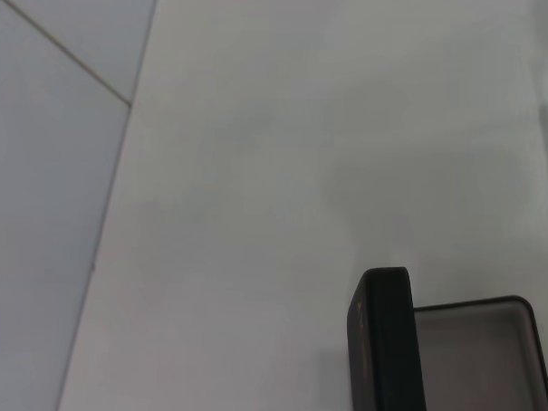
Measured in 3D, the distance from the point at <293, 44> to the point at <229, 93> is 2.4 inches.
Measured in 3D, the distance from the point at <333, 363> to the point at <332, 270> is 2.2 inches.
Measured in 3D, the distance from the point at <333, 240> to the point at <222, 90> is 6.3 inches.
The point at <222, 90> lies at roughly 16.9 inches from the camera.
